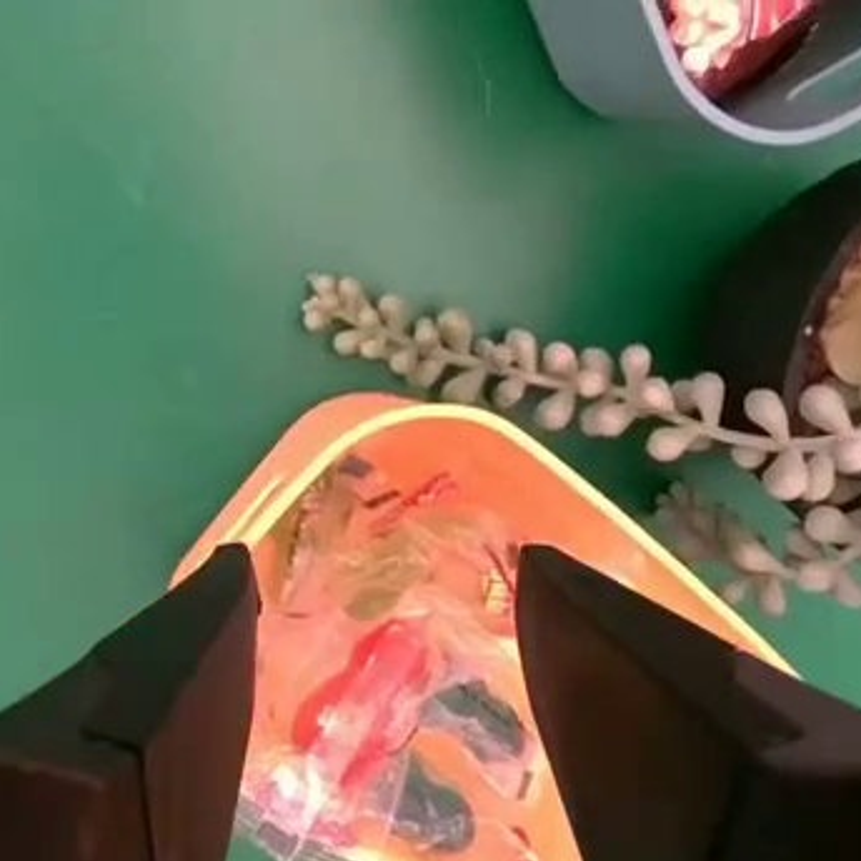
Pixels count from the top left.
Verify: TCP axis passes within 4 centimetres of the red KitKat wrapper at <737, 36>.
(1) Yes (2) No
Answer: 2
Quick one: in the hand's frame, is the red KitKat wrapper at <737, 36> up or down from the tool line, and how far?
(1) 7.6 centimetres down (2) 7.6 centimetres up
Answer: 2
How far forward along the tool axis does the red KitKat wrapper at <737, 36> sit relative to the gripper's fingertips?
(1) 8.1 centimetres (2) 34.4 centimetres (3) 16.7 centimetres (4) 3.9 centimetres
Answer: 1
